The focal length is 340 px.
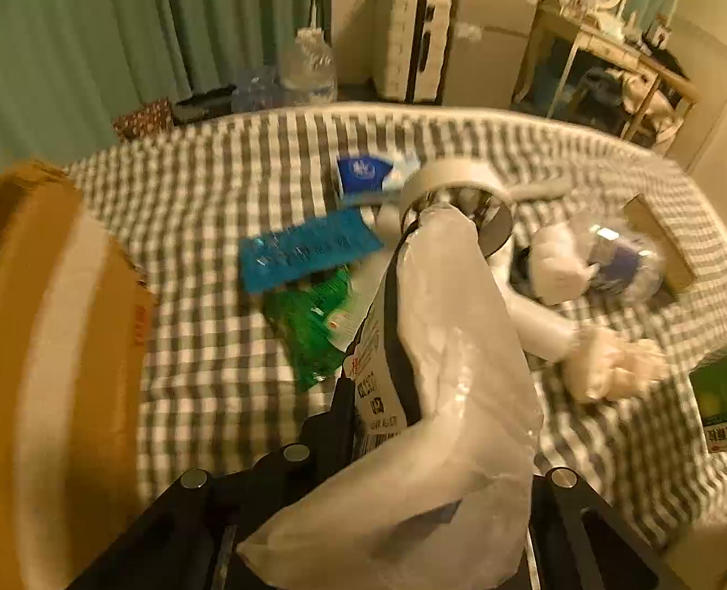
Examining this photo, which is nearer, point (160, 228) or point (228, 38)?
point (160, 228)

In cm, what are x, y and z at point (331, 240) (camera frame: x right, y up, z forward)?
(-2.4, 4.0, 24.5)

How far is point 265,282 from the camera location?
0.742 feet

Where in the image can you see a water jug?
[307, 72]

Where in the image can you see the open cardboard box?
(34, 345)

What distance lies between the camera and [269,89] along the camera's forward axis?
1.26 metres

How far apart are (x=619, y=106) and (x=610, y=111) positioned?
0.08m

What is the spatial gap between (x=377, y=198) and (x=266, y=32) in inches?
73.43

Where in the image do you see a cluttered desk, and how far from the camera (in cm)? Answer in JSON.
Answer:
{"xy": [607, 66], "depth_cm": 102.0}

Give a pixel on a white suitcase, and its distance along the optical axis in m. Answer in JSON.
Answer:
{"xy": [416, 50], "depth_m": 1.181}

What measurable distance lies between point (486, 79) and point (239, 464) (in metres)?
1.75

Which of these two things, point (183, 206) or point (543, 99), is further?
point (543, 99)

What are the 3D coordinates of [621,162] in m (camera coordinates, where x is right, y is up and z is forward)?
(0.347, 0.184, 0.330)

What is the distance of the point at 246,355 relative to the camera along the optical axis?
221 millimetres

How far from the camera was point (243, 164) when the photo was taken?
0.980 feet

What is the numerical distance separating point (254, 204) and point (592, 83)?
5.305 ft

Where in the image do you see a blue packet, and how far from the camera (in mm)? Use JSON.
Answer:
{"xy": [307, 252], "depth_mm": 238}

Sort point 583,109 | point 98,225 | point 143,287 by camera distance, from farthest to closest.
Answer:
point 583,109, point 143,287, point 98,225

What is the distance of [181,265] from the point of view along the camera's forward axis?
0.829 ft

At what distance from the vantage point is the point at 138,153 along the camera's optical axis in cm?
29.6

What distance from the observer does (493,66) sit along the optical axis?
4.115 feet

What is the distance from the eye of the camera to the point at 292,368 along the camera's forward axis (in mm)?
217

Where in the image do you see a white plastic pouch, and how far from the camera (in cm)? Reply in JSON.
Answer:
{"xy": [443, 399], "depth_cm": 6.5}
